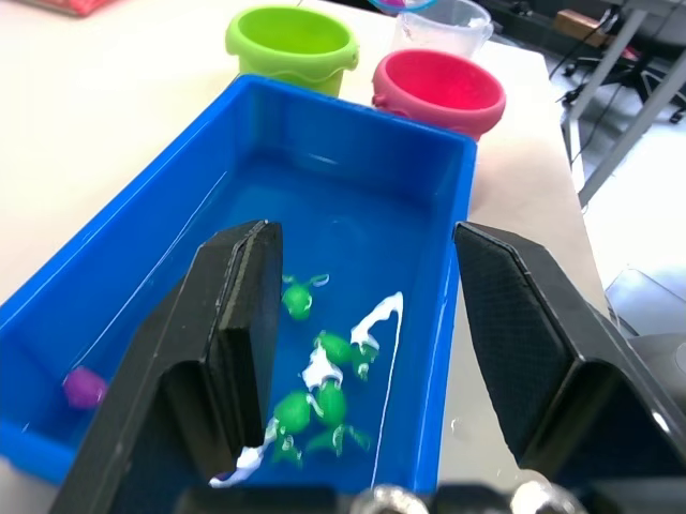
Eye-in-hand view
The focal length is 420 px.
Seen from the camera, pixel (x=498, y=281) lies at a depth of 7 centimeters.
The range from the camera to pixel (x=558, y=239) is 39 centimeters.
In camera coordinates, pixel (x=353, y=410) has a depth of 22 centimeters.
